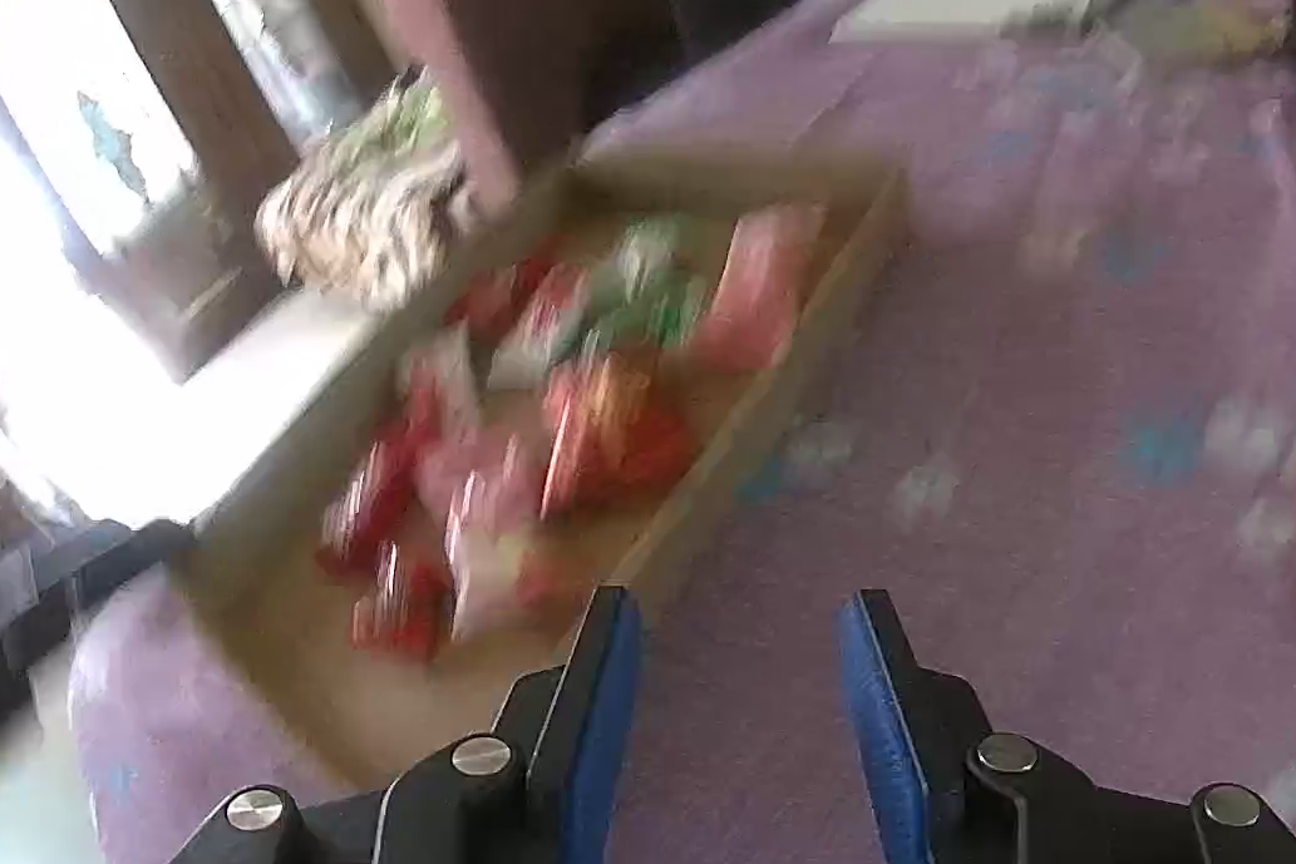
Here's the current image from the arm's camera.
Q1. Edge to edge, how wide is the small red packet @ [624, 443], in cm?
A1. The small red packet @ [624, 443]: about 4.7cm.

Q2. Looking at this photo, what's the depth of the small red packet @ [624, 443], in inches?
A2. Its depth is about 10.2in.

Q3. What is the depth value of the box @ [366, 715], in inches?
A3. It's roughly 8.9in from the lens.

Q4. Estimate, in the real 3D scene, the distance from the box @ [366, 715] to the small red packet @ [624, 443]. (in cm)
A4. 13.1cm or so.

